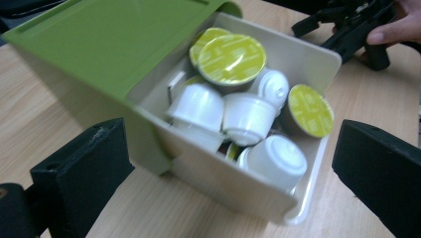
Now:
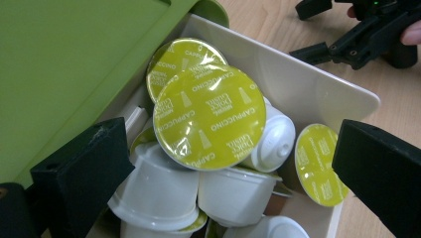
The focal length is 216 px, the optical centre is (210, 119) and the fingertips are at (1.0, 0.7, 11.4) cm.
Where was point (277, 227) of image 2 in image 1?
[276, 139]
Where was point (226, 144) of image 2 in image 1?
[242, 71]
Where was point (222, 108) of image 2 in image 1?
[240, 54]
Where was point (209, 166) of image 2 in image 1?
[232, 81]
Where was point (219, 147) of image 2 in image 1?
[238, 73]
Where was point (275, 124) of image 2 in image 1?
[274, 75]
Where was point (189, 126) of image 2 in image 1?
[220, 63]
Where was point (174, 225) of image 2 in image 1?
[211, 127]
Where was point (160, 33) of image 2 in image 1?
[199, 19]
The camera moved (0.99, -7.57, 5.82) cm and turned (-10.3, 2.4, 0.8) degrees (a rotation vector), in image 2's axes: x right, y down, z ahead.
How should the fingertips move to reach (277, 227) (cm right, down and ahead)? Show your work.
In image 1: (276, 139)
Lens distortion: small
Without the rotation = (276, 139) rotated by (10.3, -2.4, -0.8) degrees = (266, 99)
Disparity in y = 99 − 227 = -128 px
Pixels from centre = 99 − 119 = -20 px
Depth = (focal length × move down − pixels from centre × move ahead) / disparity = (216 × (-7.57) − (-20) × 5.82) / (-128) = (-1635.12 − (-116.4)) / (-128) = -1518.72 / (-128) = 11.9 cm
Right of the camera = (x − centre x) × depth / focal length = (277 − 210) × 11.9 / 216 = 3.7 cm
Down from the camera = (y − centre y) × depth / focal length = (227 − 119) × 11.9 / 216 = 6.0 cm
From the fingertips = (right, down, depth) − fingertips = (3.7, 6.0, 11.9) − (1.0, 0.7, 11.4) = (2.7, 5.3, 0.5) cm
Between the fingers? no
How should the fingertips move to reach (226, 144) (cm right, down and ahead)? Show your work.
In image 1: (242, 71)
Lens distortion: small
Without the rotation = (242, 71) rotated by (10.3, -2.4, -0.8) degrees = (233, 28)
Disparity in y = 28 − 144 = -116 px
Pixels from centre = 28 − 119 = -91 px
Depth = (focal length × move down − pixels from centre × move ahead) / disparity = (216 × (-7.57) − (-91) × 5.82) / (-116) = (-1635.12 − (-529.62)) / (-116) = -1105.5 / (-116) = 9.5 cm
Right of the camera = (x − centre x) × depth / focal length = (226 − 210) × 9.5 / 216 = 0.7 cm
Down from the camera = (y − centre y) × depth / focal length = (144 − 119) × 9.5 / 216 = 1.1 cm
From the fingertips = (right, down, depth) − fingertips = (0.7, 1.1, 9.5) − (1.0, 0.7, 11.4) = (-0.3, 0.4, -1.9) cm
Between the fingers? yes
